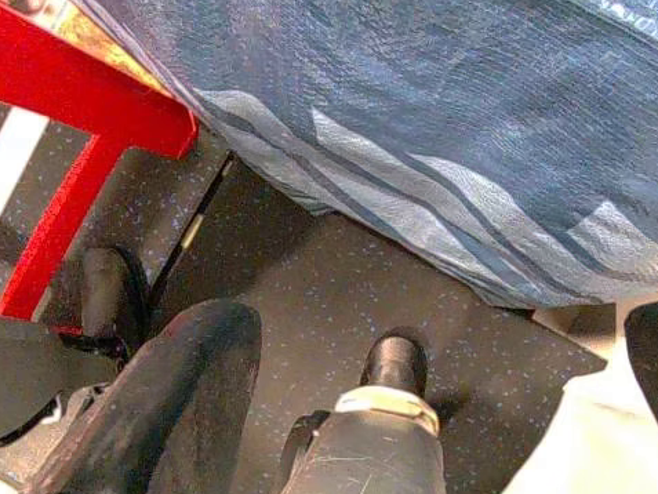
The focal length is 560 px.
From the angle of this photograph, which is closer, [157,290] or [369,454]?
[369,454]

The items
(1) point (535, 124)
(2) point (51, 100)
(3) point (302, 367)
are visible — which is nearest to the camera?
(1) point (535, 124)

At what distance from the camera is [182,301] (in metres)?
0.663

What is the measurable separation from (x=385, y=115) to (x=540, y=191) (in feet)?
0.220

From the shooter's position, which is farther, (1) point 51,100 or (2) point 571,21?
(1) point 51,100

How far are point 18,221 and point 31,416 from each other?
0.346 meters

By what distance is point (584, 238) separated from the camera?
0.746 feet

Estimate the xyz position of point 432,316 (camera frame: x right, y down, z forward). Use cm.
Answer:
(11.6, 7.8, 61.7)

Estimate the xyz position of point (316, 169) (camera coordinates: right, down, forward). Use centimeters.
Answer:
(-0.7, -4.5, 32.6)

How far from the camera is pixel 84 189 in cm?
54.7

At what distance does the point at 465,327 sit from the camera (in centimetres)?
61.1

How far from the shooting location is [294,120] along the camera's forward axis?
0.897ft

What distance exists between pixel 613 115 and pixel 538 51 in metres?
0.028

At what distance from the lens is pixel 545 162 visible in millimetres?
192

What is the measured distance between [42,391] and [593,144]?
0.417 metres

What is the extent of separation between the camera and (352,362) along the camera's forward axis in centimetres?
63.2

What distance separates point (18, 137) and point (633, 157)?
27.21 inches

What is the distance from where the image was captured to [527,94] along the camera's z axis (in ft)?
0.544

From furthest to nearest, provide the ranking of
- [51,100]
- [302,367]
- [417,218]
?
[302,367] → [51,100] → [417,218]

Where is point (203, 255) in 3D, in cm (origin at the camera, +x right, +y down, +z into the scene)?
(-14.4, 1.1, 65.8)

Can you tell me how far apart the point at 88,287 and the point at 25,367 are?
0.792 ft

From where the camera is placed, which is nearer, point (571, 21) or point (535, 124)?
point (571, 21)

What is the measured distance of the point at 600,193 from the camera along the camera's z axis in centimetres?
19.0
